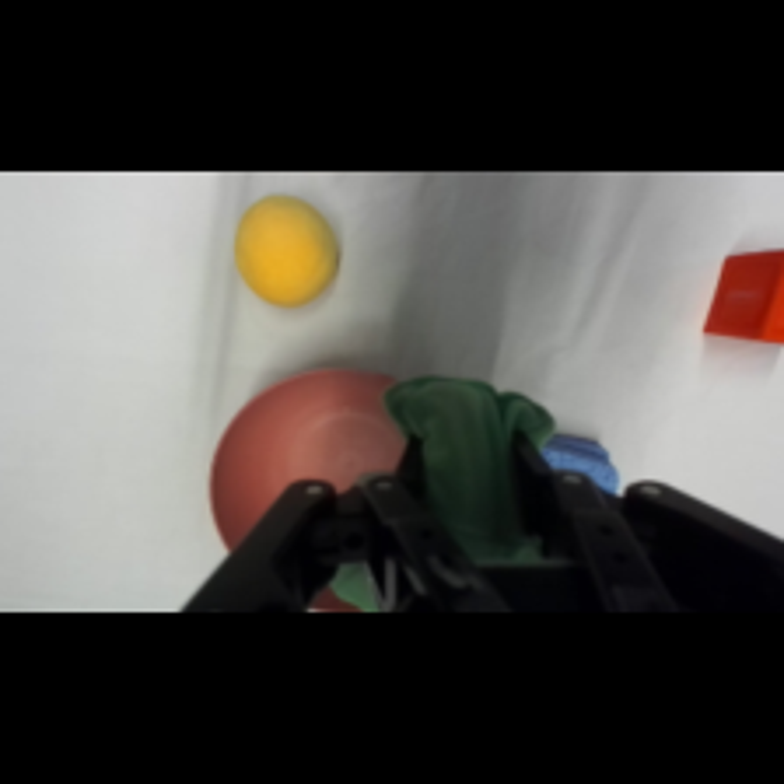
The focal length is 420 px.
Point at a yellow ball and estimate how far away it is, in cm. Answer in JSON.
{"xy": [285, 250], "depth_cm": 24.5}
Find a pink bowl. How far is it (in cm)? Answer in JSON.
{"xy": [299, 460], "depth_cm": 33.2}
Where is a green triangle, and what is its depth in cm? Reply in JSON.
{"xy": [463, 460], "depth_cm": 14.5}
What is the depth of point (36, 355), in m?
0.318
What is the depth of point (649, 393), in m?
0.330
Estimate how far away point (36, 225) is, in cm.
29.8
